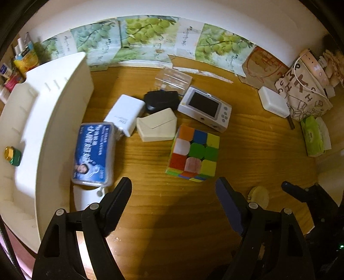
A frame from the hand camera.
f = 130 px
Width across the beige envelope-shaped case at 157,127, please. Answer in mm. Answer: approx. 58 mm
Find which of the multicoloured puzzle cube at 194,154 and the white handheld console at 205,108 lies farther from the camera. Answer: the white handheld console
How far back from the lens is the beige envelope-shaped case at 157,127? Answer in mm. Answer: approx. 188 mm
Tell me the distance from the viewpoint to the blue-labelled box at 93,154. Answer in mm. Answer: approx. 152 mm
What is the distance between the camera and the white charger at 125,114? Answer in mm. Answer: approx. 185 mm
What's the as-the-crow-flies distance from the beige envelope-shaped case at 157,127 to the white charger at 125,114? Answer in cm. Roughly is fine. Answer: approx. 5 cm
